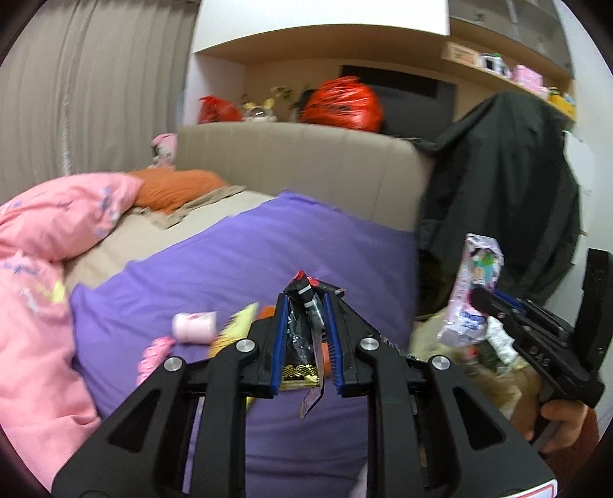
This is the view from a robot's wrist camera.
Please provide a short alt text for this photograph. A robotic gripper holds a shiny wrapper above a bed scattered with small items, while a second gripper is visible at the right.
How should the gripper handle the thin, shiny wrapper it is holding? It should grip the wrapper firmly enough to keep it from slipping, yet gently enough to avoid tearing it.
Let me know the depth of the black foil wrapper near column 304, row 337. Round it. 11 cm
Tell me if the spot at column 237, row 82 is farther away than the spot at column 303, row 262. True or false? True
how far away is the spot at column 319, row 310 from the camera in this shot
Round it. 11 cm
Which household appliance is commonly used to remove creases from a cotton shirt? A clothes iron
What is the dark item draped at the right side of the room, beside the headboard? A dark garment, apparently a jacket
